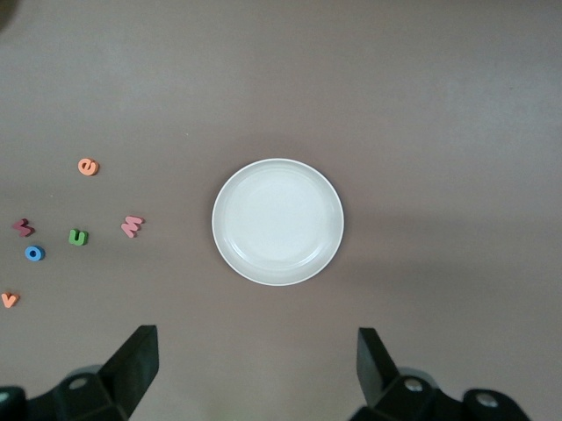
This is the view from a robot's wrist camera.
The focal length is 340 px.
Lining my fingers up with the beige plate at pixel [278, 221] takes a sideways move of 0.7 cm to the right.
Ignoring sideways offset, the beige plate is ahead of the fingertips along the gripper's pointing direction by 37.1 cm.
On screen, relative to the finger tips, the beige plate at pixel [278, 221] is higher.
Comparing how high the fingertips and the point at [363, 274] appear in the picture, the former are lower.
